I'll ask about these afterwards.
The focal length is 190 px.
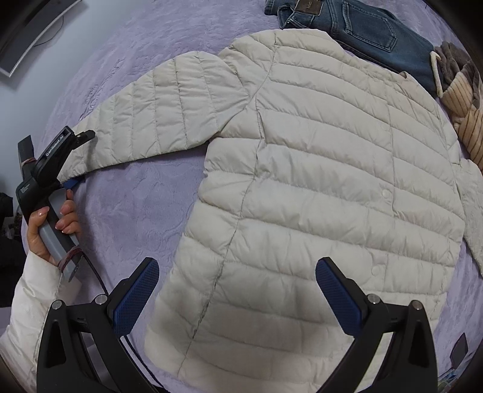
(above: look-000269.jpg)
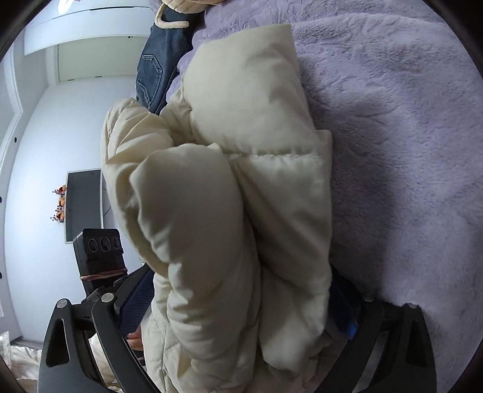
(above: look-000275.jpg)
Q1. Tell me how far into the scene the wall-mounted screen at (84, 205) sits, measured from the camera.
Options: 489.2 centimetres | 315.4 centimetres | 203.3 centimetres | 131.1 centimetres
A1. 131.1 centimetres

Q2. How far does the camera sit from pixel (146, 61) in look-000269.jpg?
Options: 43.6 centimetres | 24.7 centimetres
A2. 24.7 centimetres

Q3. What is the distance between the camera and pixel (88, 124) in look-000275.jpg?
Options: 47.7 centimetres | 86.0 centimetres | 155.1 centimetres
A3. 155.1 centimetres

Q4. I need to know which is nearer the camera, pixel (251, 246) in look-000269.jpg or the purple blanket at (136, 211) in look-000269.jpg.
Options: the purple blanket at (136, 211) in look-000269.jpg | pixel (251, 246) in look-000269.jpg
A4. pixel (251, 246) in look-000269.jpg

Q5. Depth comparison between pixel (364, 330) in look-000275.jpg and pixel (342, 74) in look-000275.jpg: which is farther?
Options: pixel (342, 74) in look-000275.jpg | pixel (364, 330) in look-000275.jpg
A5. pixel (342, 74) in look-000275.jpg

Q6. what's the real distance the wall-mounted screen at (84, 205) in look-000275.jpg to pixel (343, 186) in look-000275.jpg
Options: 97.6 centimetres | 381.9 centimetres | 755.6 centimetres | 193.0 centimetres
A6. 193.0 centimetres

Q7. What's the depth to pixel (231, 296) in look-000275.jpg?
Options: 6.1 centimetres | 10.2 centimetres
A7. 6.1 centimetres

